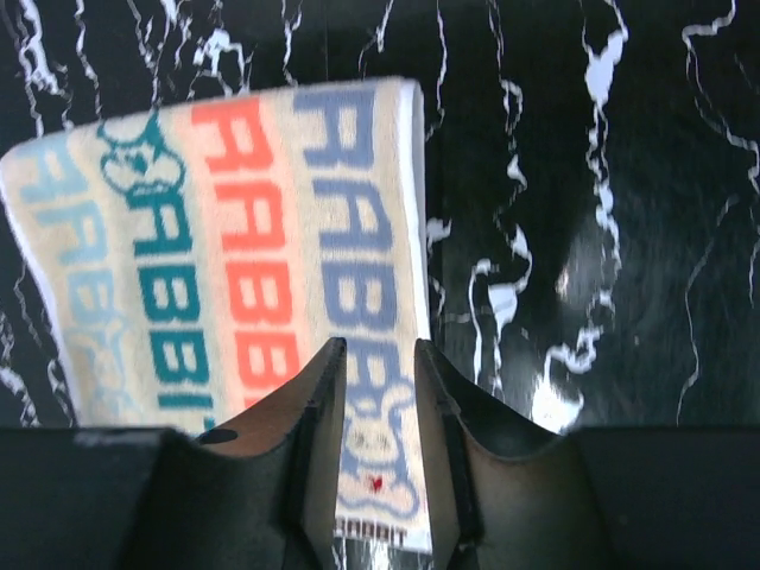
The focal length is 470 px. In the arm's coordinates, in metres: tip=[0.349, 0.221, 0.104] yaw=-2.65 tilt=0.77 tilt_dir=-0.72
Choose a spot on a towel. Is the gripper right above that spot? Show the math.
Towel: pixel (204, 238)
Spot straight below the gripper: (440, 300)
Gap right in the picture ≈ -0.132 m
Gap up in the picture ≈ 0.032 m
Picture right, in the arm's axes = (cos(yaw), sin(yaw)) = (cos(-2.65), sin(-2.65)) = (-0.882, -0.472)
Picture up, in the arm's axes = (-sin(yaw), cos(yaw)) = (0.472, -0.882)
Move = gap right × picture right + gap up × picture up = -0.132 × (-0.882, -0.472) + 0.032 × (0.472, -0.882) = (0.132, 0.034) m
Goal = tip + move = (0.349, 0.221) + (0.132, 0.034) = (0.481, 0.255) m
Distance to move = √(0.132² + 0.034²) = 0.136 m
Lined up (within 0.02 m)? 0.136 ≥ 0.02, so no
